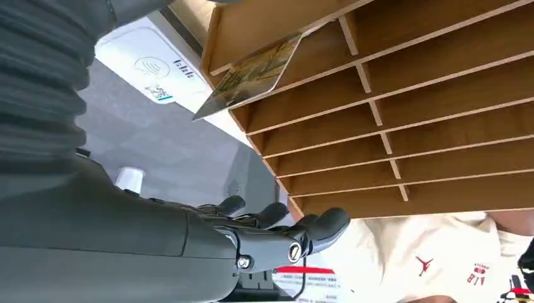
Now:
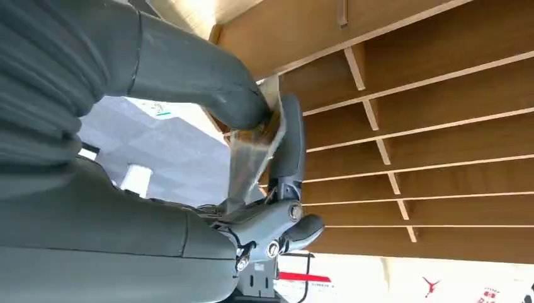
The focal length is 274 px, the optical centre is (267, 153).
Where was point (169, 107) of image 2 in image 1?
[171, 91]
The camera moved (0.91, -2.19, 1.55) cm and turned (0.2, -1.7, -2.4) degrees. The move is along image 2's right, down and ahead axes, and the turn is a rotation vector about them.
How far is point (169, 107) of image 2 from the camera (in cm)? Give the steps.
In image 1: (171, 91)
Lens distortion: small
Corrected for the turn = (171, 91) rotated by (-0.2, 1.7, 2.4) degrees = (183, 89)
Parallax in y = 89 - 107 = -18 px
Pixels from centre = 89 - 153 = -64 px
Depth = (focal length * move down - pixels from centre * move ahead) / parallax = (274 * (-2.19) - (-64) * 1.55) / (-18) = (-600.06 - (-99.2)) / (-18) = -500.86 / (-18) = 27.8 cm
